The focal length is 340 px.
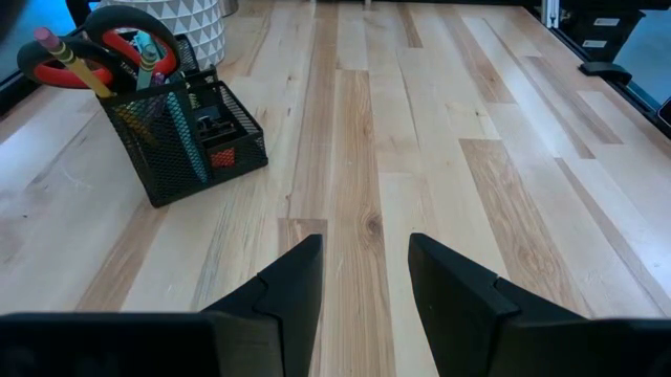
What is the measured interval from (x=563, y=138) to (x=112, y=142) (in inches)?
18.42

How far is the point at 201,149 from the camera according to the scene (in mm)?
270

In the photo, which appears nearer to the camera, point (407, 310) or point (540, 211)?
point (407, 310)

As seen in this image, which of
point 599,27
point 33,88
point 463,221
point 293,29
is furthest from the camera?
point 599,27

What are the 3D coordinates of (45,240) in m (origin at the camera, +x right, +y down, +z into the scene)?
(-0.220, 0.037, 0.253)

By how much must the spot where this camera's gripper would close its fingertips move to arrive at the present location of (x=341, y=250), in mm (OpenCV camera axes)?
(-8, 25, 145)

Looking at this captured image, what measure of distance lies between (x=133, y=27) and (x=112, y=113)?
0.064 m

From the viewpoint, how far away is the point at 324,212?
0.921 ft

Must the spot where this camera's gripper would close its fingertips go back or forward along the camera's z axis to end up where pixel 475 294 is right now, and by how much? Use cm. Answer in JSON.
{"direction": "back", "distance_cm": 4.3}

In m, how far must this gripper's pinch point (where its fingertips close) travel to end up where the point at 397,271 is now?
0.143

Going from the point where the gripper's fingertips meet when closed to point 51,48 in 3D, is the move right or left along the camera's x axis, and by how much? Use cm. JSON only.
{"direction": "left", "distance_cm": 14.2}

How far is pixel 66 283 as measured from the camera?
0.750 feet

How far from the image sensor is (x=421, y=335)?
21.1cm

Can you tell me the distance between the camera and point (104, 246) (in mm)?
251

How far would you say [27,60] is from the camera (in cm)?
16.7

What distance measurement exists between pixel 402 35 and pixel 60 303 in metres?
0.546

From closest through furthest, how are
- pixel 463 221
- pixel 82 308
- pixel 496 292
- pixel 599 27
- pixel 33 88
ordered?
pixel 496 292
pixel 82 308
pixel 463 221
pixel 33 88
pixel 599 27

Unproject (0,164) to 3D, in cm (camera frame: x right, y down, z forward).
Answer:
(-31.1, -2.4, 31.0)

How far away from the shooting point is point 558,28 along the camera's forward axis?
59.5 cm

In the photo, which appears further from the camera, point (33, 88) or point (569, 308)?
point (33, 88)

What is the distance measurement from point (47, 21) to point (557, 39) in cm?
84.3

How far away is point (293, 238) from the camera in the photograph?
0.261 m

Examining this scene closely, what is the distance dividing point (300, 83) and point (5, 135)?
31.3 cm

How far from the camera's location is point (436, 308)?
0.084 meters

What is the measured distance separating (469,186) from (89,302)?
0.995 feet

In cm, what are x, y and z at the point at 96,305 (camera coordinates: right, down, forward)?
(-15.7, 7.4, 21.8)

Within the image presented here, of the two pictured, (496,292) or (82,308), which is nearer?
(496,292)
